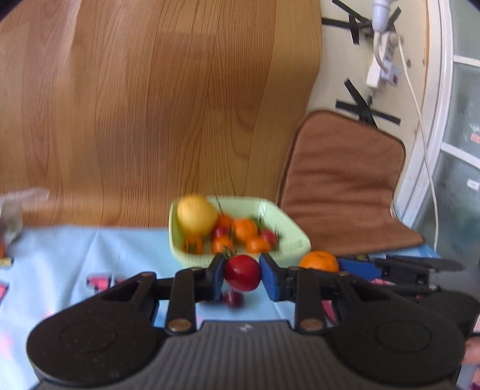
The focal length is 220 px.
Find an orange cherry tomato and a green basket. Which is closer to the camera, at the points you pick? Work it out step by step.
Orange cherry tomato: pixel (222, 241), depth ~ 30.5 cm
Green basket: pixel (230, 203), depth ~ 37.9 cm
Compare the depths: 30.5 < 37.9
Closer: orange cherry tomato
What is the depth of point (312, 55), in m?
0.300
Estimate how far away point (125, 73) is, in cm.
25.5
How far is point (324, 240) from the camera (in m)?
0.373
